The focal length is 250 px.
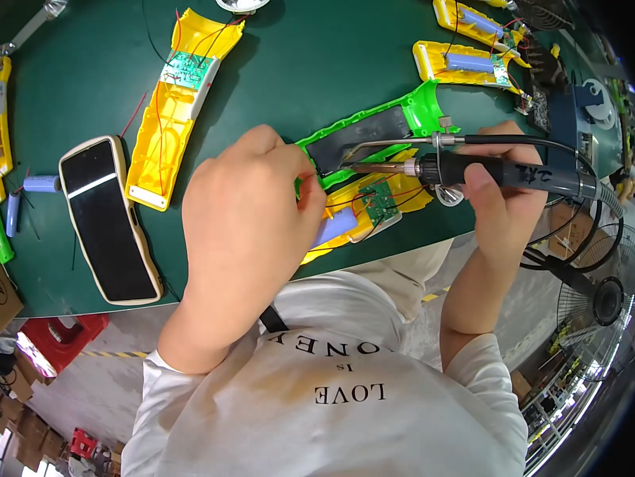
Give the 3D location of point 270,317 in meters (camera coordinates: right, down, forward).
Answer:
(-0.062, 0.107, 0.321)

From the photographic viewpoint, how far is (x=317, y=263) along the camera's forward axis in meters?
0.229

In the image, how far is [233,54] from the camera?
139 mm

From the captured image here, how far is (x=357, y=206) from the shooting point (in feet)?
0.629

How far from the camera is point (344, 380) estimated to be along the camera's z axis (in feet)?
0.651

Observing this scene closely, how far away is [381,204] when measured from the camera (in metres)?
0.194

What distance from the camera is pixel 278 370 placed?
8.30 inches

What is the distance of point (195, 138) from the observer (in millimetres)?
162

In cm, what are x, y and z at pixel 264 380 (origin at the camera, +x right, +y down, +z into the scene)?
(-4.4, 12.9, 19.5)

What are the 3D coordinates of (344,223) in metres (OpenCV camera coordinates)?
(0.021, -0.011, 0.188)

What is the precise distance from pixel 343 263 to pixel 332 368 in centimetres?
10.5

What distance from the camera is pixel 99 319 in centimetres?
90.7

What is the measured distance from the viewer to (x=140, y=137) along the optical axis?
14.0 centimetres
